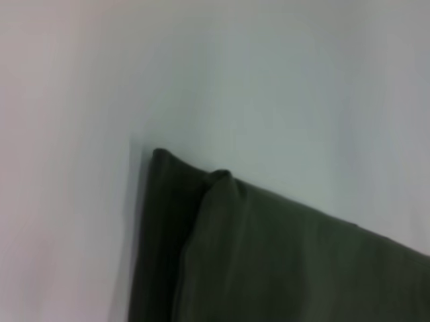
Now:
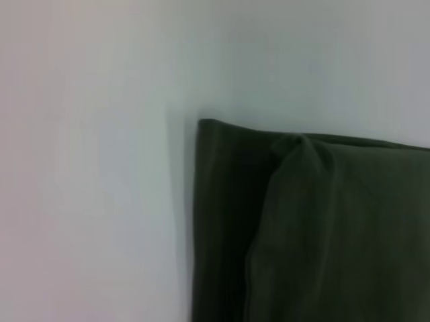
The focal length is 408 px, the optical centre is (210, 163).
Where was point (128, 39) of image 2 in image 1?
[112, 83]
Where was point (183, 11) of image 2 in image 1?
[151, 73]
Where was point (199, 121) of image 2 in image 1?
[155, 149]
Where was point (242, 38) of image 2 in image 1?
[189, 101]
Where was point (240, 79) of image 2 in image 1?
[185, 129]
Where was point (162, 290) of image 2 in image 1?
[112, 272]
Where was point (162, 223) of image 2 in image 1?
[118, 220]
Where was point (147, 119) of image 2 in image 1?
[117, 142]
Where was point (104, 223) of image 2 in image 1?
[77, 211]
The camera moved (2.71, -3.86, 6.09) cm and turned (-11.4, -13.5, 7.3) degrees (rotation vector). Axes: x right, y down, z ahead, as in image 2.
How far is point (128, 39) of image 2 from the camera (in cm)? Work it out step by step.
In image 1: (112, 83)
Lens distortion: small
With the camera's turn undone = (112, 83) rotated by (11.4, 13.5, -7.3) degrees = (192, 6)
Shift in x = 192 - 128 = 64 px
Pixels from centre = 192 - 210 = -18 px
Depth = (focal length × move right - pixels from centre × move ahead) / shift = (408 × 2.71 - (-18) × 6.09) / 64 = (1105.68 - (-109.62)) / 64 = 1215.3 / 64 = 19.0 cm
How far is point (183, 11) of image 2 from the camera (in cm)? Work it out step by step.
In image 1: (151, 73)
Lens distortion: small
With the camera's turn undone = (151, 73) rotated by (11.4, 13.5, -7.3) degrees = (230, -13)
Shift in x = 230 - 183 = 47 px
Pixels from centre = 230 - 210 = 20 px
Depth = (focal length × move right - pixels from centre × move ahead) / shift = (408 × 2.71 - 20 × 6.09) / 47 = (1105.68 - 121.8) / 47 = 983.88 / 47 = 20.9 cm
